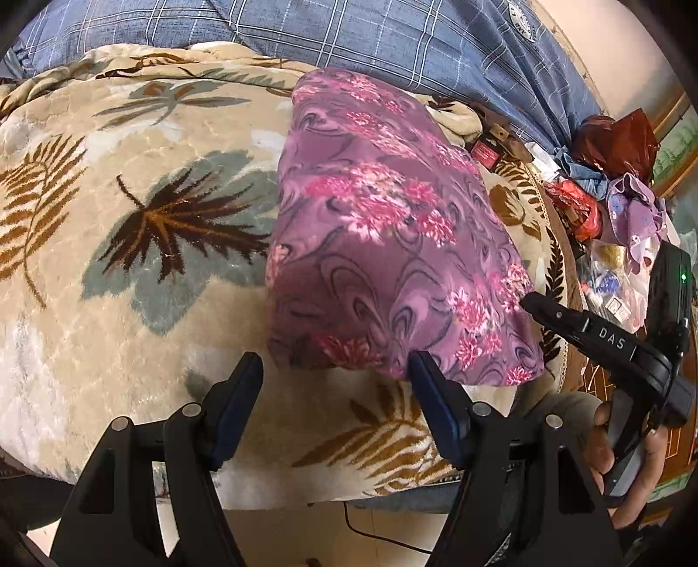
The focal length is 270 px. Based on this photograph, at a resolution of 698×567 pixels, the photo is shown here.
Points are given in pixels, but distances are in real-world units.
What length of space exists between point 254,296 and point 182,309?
0.043 metres

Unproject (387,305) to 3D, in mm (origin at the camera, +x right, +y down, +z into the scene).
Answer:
(21, 8, 109)

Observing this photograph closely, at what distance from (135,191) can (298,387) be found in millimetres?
166

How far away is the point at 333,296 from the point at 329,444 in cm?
9.9

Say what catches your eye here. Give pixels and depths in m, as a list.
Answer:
- beige leaf-print blanket (130, 196): 0.133 m

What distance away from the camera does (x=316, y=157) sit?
0.140 metres

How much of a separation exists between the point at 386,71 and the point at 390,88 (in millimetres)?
171

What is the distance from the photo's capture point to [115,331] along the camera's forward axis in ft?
0.353

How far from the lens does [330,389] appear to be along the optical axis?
0.149m

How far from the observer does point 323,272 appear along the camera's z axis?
104 mm

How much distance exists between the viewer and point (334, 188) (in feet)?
0.397

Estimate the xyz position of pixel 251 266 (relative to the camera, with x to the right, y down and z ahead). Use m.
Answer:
(-0.050, -0.011, 0.155)

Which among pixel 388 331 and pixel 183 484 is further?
pixel 388 331

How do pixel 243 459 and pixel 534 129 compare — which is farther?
pixel 534 129

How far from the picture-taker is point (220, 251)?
14.9cm

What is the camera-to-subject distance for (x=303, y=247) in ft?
0.359

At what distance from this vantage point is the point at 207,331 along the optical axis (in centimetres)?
13.1

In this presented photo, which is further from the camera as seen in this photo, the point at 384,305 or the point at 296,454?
the point at 296,454
